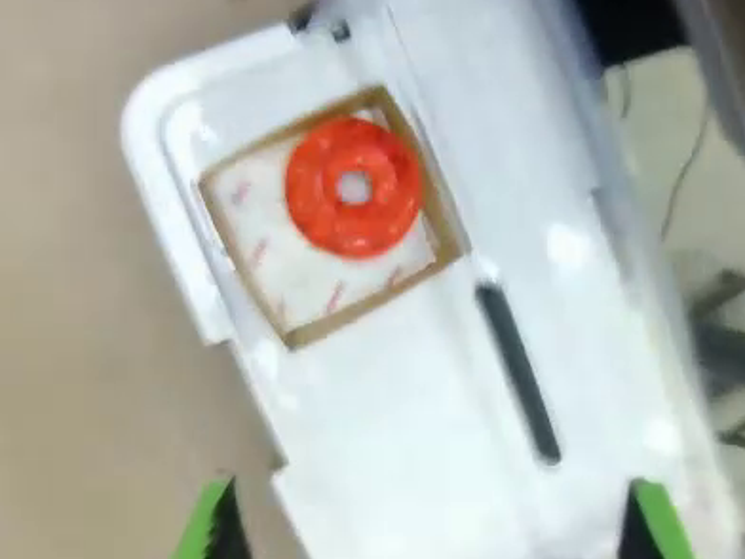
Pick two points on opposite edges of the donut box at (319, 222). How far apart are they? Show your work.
Physical size ≈ 14.5 cm
Edge pixels: (237, 267), (432, 162)
Size in pixels = √((432 - 237)² + (267 - 162)²) = 221 px
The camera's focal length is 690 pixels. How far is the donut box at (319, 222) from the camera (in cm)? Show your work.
Depth = focal length × physical size / size in pixels = 690 × 14.5 / 221 = 45.3 cm
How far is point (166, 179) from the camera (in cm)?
41.4
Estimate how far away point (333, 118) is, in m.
0.430
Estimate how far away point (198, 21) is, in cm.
42.9
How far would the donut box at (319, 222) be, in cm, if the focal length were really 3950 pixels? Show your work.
Depth = focal length × physical size / size in pixels = 3950 × 14.5 / 221 = 259.2 cm
